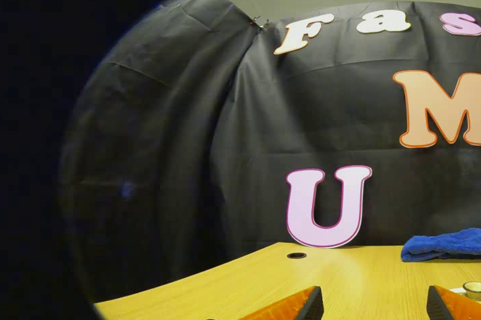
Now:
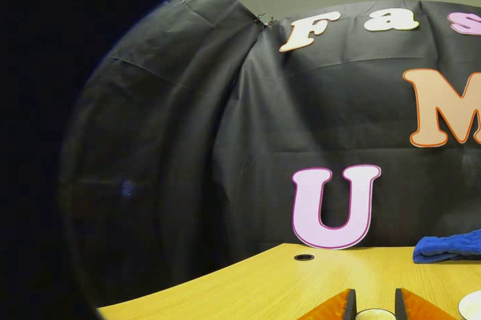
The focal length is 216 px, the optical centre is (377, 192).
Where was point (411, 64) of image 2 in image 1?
[402, 66]
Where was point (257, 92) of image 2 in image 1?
[252, 95]
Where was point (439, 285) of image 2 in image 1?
[423, 283]
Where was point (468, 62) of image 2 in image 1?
[459, 62]
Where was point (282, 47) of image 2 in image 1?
[277, 49]
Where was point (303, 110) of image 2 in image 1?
[297, 113]
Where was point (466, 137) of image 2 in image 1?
[455, 138]
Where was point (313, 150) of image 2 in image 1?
[307, 152]
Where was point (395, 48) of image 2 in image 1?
[386, 50]
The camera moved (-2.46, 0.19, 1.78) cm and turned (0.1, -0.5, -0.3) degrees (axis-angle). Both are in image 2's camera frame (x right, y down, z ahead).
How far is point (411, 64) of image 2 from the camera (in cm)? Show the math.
Match in image 1: (402, 66)
Lens distortion: too large to triangulate
Depth by eye ≈ 70.6 cm
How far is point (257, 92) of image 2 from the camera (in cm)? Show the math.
Match in image 1: (252, 95)
Lens distortion: too large to triangulate
Depth by eye ≈ 77.3 cm
